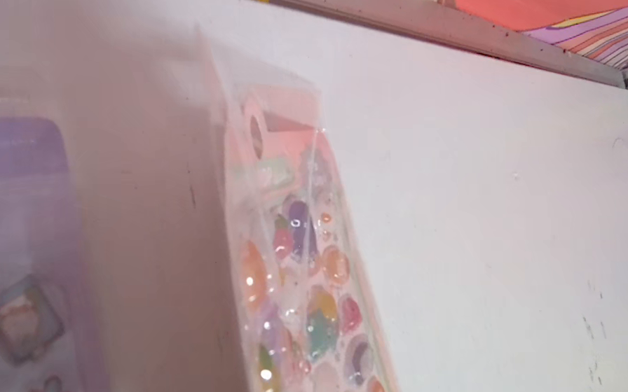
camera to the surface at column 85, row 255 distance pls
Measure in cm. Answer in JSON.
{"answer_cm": 9.3}

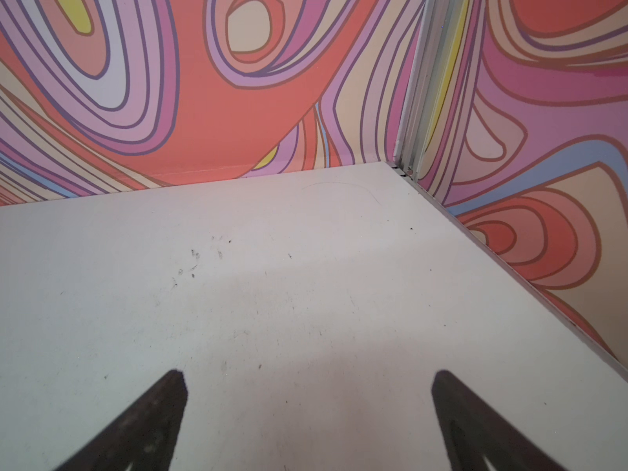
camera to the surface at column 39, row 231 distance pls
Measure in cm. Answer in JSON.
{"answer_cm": 29.7}

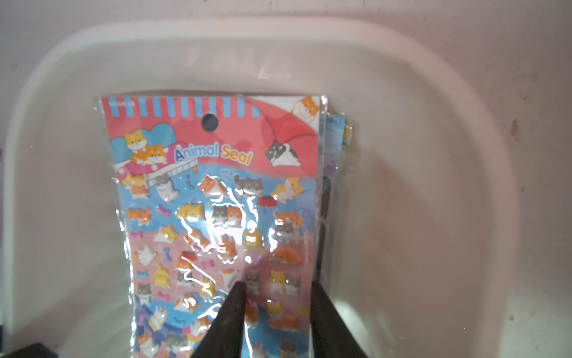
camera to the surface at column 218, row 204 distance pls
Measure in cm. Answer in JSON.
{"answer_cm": 9.8}

